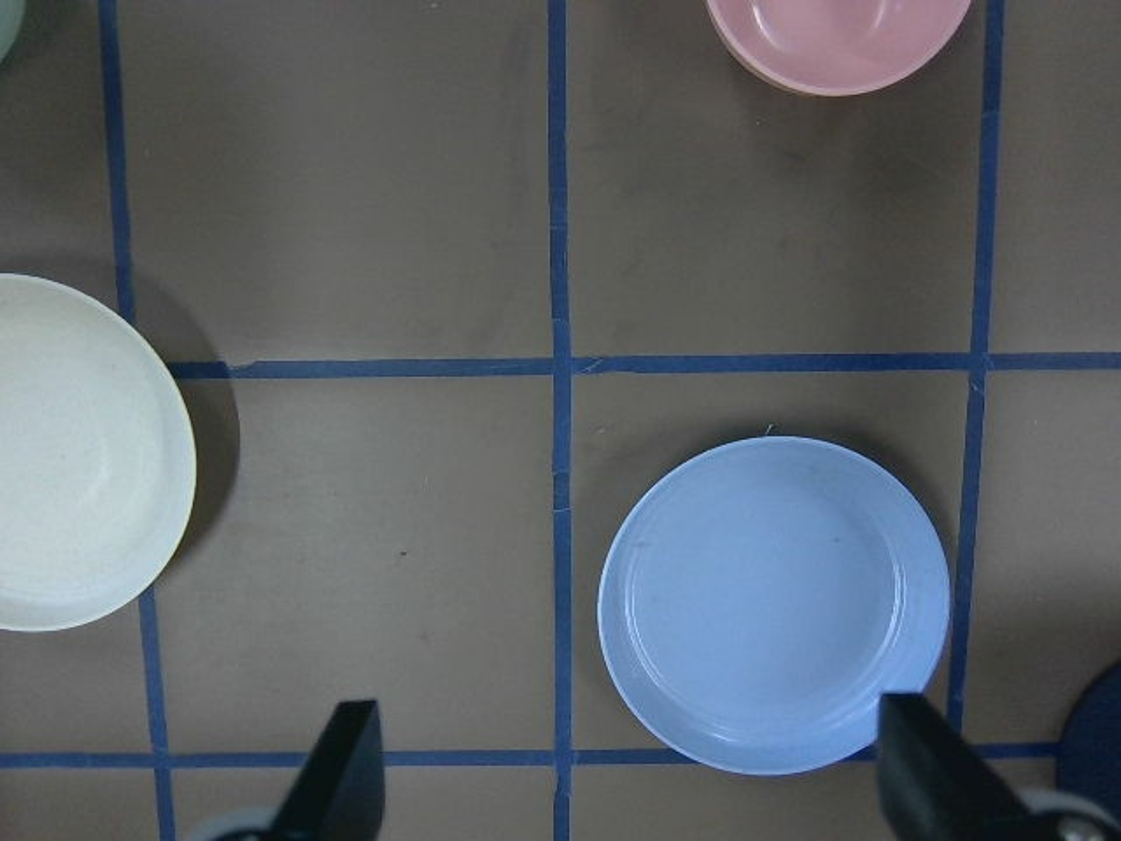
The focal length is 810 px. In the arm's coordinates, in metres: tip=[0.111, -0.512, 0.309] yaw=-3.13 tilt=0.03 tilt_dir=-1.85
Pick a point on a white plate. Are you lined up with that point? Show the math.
White plate: at (95, 428)
Spot straight below the gripper: (584, 482)
Offset right in the picture: about -0.276 m
Offset up in the picture: about 0.039 m
Picture right, in the arm's axes = (cos(yaw), sin(yaw)) = (cos(-3.13), sin(-3.13)) = (-1.000, -0.012)
Picture up, in the arm's axes = (-sin(yaw), cos(yaw)) = (0.012, -1.000)
Move = offset right * picture right + offset up * picture up = -0.276 * (-1.000, -0.012) + 0.039 * (0.012, -1.000) = (0.276, -0.036) m
Goal = tip + move = (0.111, -0.512) + (0.276, -0.036) = (0.387, -0.548) m
Length of the move = sqrt(0.276^2 + (-0.036)^2) = 0.278 m
Lined up (within 0.02 m)? 0.278 >= 0.02, so no
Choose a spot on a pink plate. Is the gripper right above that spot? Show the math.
Pink plate: at (827, 48)
Spot straight below the gripper: (584, 482)
Offset right in the picture: about 0.133 m
Offset up in the picture: about 0.234 m
Picture right, in the arm's axes = (cos(yaw), sin(yaw)) = (cos(-3.13), sin(-3.13)) = (-1.000, -0.012)
Picture up, in the arm's axes = (-sin(yaw), cos(yaw)) = (0.012, -1.000)
Move = offset right * picture right + offset up * picture up = 0.133 * (-1.000, -0.012) + 0.234 * (0.012, -1.000) = (-0.130, -0.236) m
Goal = tip + move = (0.111, -0.512) + (-0.130, -0.236) = (-0.019, -0.748) m
Length of the move = sqrt((-0.130)^2 + (-0.236)^2) = 0.269 m
Lined up (within 0.02 m)? 0.269 >= 0.02, so no
